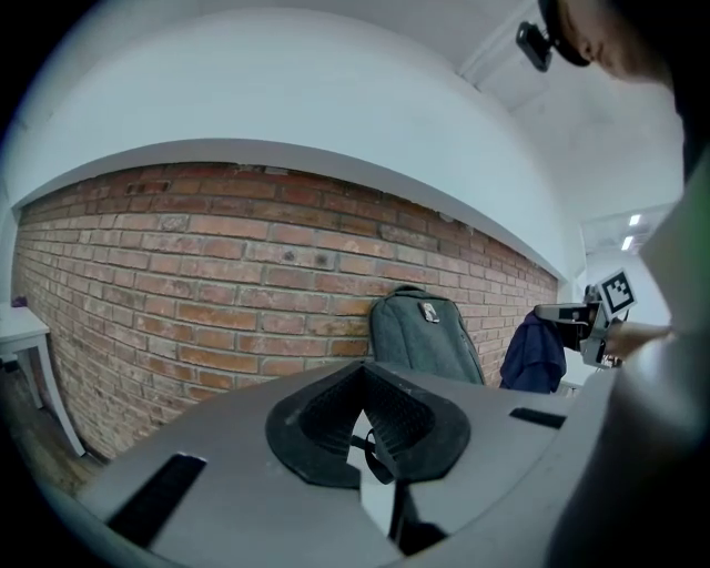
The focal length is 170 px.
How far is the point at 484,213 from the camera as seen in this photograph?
457 millimetres

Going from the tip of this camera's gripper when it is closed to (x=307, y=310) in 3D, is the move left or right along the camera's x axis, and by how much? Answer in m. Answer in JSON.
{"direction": "left", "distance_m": 0.133}

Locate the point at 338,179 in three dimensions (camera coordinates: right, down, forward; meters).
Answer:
(-0.053, -0.309, 0.453)

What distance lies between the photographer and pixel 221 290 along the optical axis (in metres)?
0.35

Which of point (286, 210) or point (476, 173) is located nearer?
point (286, 210)

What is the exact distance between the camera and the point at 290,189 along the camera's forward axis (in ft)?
1.35

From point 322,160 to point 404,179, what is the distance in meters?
0.21

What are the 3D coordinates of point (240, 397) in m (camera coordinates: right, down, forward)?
(-0.054, 0.054, 0.059)

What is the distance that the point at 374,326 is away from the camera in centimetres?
36.2

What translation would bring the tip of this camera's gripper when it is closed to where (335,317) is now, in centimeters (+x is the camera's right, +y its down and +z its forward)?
(-6.4, 4.3, 32.9)

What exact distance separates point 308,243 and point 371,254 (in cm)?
17.8

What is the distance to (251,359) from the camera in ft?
1.19

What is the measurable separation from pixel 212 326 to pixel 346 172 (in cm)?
52.2

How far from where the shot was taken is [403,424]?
6.8 centimetres

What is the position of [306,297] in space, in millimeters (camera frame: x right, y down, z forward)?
(-128, 41, 418)

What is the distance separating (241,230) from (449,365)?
1.898 feet

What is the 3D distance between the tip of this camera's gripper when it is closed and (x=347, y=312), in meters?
0.34

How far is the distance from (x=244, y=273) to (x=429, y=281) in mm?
558

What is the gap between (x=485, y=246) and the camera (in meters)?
0.66

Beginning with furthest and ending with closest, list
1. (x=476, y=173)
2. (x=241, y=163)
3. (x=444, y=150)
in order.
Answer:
(x=476, y=173) > (x=444, y=150) > (x=241, y=163)

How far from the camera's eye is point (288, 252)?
408 mm

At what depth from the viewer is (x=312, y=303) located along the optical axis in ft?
1.38

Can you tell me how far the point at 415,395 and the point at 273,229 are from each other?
0.45 m

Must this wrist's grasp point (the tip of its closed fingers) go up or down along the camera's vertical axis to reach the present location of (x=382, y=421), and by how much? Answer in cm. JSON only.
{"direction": "down", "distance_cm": 3.2}

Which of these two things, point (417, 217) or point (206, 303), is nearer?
point (206, 303)

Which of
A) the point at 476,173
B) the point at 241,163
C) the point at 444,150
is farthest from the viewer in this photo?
the point at 476,173
